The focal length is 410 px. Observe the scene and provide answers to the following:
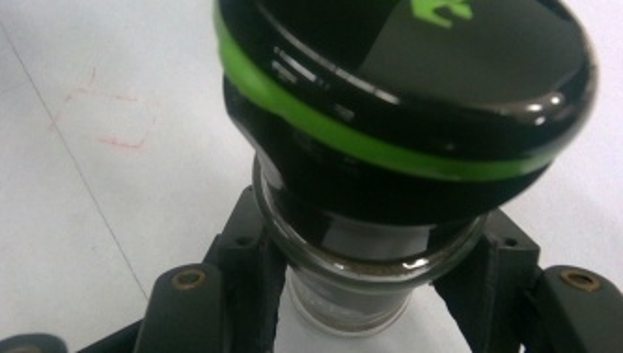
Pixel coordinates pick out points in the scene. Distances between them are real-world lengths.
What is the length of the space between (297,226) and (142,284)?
0.310 ft

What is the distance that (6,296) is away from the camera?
13.8 centimetres

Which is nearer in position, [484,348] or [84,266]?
[484,348]

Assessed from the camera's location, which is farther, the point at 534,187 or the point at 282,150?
the point at 534,187

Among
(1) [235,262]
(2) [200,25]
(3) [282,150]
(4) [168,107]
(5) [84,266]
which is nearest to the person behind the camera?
(3) [282,150]

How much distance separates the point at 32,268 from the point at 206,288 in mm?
113

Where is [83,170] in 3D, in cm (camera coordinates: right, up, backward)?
(-9.0, 0.2, -16.1)

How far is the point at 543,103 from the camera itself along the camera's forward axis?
4.6 cm

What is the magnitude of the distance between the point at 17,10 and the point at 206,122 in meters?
0.123

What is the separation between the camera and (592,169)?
0.156 meters

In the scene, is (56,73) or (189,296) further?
(56,73)

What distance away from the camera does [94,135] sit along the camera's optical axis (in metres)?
0.169

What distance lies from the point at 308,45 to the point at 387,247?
0.034 m

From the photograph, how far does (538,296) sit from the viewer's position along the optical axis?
0.068 metres

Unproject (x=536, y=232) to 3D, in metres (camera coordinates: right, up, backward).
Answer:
(0.082, -0.020, -0.144)

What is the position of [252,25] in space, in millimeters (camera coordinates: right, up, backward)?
(-7, 17, -47)

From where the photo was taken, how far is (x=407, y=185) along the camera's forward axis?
0.048 m

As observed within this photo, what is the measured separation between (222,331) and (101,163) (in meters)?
0.130

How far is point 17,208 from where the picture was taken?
154 mm

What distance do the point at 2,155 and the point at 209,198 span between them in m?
0.088

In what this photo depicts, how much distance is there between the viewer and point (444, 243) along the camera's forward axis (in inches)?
2.68

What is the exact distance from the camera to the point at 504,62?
0.158ft

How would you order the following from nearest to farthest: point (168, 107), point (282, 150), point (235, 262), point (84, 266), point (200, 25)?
point (282, 150)
point (235, 262)
point (84, 266)
point (168, 107)
point (200, 25)
